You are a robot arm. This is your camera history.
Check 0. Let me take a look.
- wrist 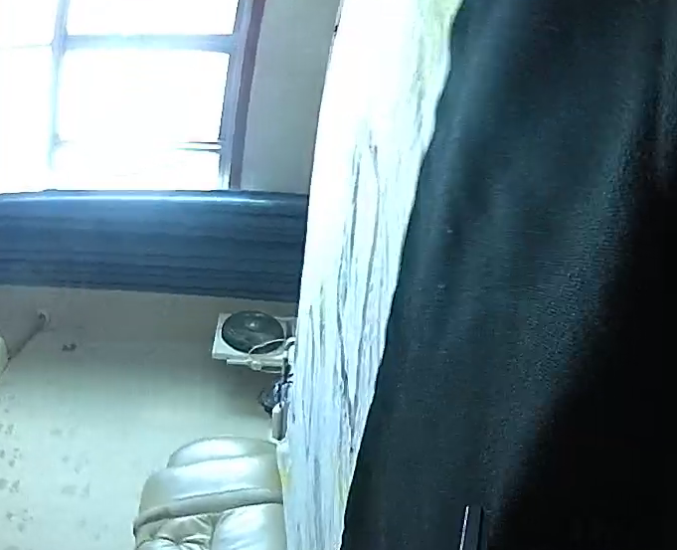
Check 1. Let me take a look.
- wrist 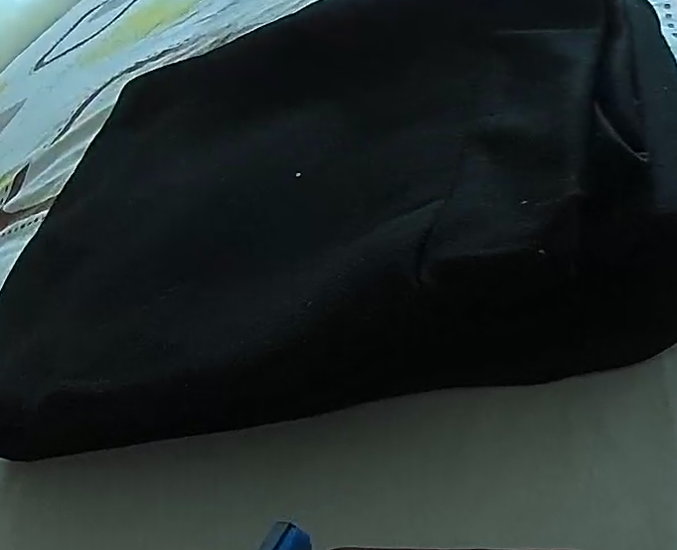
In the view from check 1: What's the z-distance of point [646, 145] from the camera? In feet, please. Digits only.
0.5
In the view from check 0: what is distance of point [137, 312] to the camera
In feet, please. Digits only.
11.6
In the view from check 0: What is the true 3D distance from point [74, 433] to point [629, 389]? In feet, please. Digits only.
10.1
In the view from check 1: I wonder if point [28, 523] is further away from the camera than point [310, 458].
yes
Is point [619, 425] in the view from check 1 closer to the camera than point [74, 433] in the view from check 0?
yes
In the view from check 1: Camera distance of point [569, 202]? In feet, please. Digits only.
0.4
